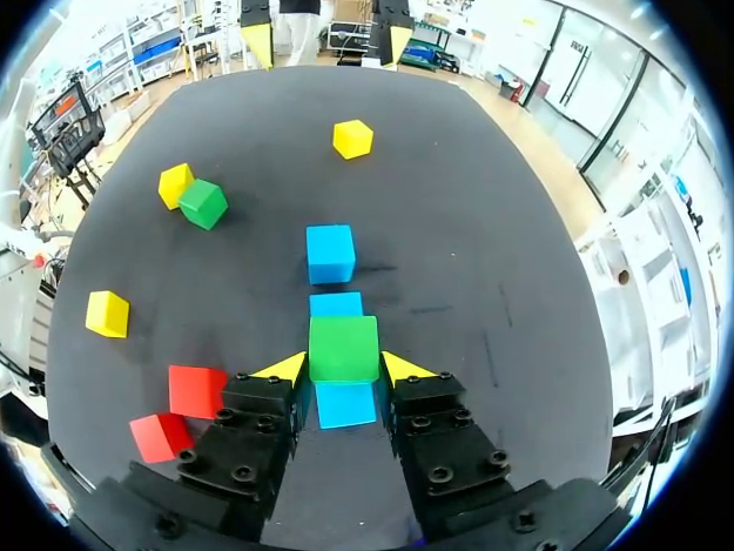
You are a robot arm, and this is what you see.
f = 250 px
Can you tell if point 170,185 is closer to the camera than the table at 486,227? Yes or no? yes
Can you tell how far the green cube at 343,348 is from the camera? about 10.3 cm
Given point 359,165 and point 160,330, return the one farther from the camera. point 359,165
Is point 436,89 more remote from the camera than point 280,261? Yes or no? yes
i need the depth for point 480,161 about 29.0 cm
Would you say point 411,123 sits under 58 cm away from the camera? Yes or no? yes
